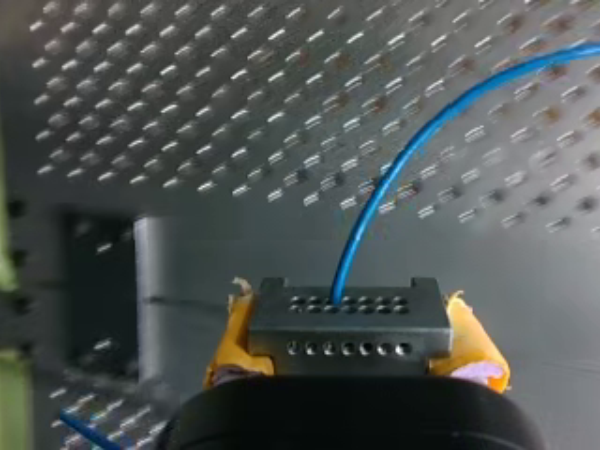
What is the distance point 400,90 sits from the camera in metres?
0.27

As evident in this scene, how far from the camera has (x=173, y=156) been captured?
311mm

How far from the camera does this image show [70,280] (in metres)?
0.34

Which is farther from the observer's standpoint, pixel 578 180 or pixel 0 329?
pixel 0 329

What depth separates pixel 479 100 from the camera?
259 mm

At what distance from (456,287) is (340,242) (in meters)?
0.06

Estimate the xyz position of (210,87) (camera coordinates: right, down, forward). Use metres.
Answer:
(-0.046, -0.071, 0.298)

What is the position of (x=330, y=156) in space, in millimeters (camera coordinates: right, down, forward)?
(16, -35, 285)

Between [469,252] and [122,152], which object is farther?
[122,152]

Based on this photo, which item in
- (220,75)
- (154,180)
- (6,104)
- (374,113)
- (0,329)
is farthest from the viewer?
(0,329)

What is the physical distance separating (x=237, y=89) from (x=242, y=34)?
2.6 cm

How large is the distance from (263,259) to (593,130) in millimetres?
173

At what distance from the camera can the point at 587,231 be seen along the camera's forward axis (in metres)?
0.25

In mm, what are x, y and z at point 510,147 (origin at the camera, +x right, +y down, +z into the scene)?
(98, -36, 259)

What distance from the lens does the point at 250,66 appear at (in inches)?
11.42

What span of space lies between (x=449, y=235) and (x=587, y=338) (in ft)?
0.27

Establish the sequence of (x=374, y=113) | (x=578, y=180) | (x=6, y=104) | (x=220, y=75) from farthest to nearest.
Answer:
(x=6, y=104) → (x=220, y=75) → (x=374, y=113) → (x=578, y=180)

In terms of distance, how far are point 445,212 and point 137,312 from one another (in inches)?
7.15

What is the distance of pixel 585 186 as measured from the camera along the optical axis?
0.25 meters

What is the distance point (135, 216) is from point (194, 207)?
35 mm

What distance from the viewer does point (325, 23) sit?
0.28 m

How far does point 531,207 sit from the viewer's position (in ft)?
0.85
